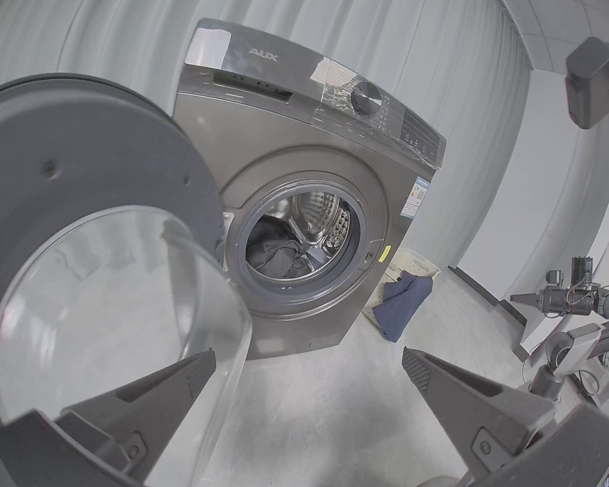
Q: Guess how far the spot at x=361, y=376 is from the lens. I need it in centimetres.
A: 67.8 cm from the camera.
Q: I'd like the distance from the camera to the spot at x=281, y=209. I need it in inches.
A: About 27.1 in from the camera.
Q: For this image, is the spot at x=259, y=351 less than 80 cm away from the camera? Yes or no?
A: yes
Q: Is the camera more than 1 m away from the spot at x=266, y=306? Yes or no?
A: no
